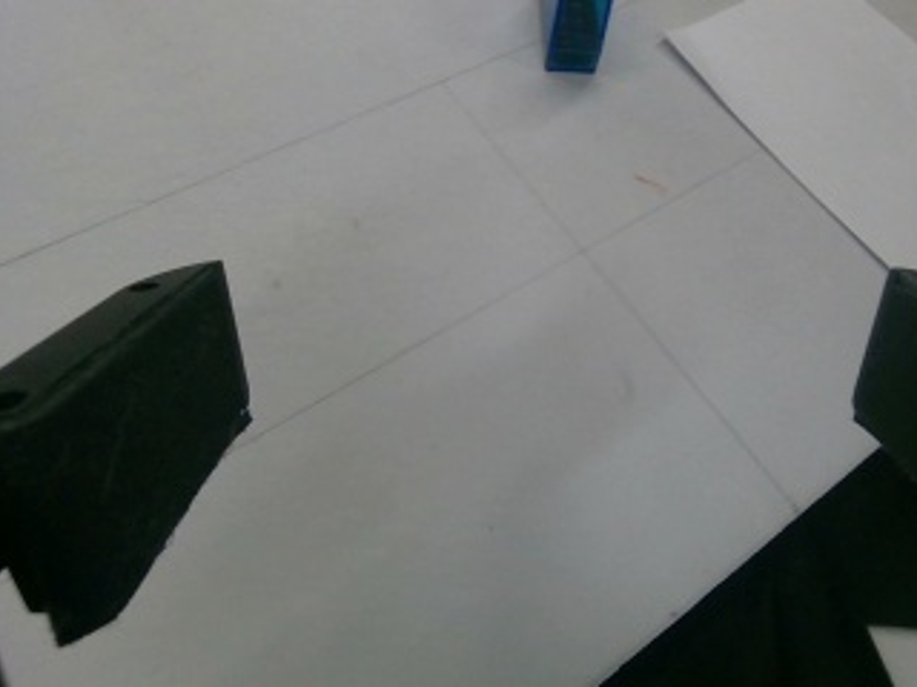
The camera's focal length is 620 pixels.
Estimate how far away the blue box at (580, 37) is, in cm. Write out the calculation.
Actual size ≈ 2.3 cm
Edges: (543, 37), (603, 37)
Size in pixels = 603 − 543 = 60 px
Depth = focal length × actual size ÷ size in pixels = 620 × 2.3 ÷ 60 = 23.8 cm
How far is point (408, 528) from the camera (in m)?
0.170
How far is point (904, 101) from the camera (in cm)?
26.2
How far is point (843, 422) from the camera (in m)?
0.197
